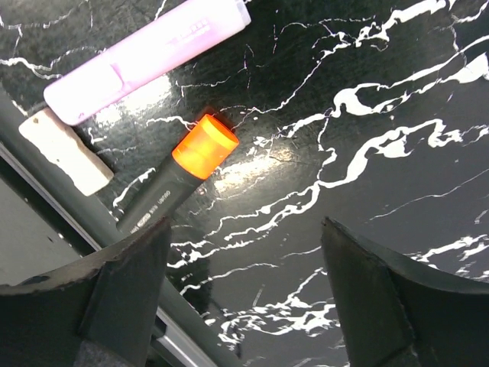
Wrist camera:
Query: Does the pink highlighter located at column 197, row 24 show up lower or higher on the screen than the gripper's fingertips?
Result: In the picture, the pink highlighter located at column 197, row 24 appears higher than the gripper's fingertips.
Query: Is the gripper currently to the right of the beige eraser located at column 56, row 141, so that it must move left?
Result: yes
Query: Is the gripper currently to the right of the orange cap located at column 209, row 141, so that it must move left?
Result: yes
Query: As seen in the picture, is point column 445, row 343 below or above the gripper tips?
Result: Point column 445, row 343 appears below the gripper tips in the picture.
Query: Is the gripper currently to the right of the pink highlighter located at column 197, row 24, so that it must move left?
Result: yes
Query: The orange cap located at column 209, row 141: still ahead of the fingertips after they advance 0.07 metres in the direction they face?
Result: no
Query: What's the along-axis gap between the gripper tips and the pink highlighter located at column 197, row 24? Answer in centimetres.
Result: Around 7.3 centimetres forward.
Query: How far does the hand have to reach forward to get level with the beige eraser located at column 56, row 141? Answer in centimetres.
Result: 5.1 centimetres forward.
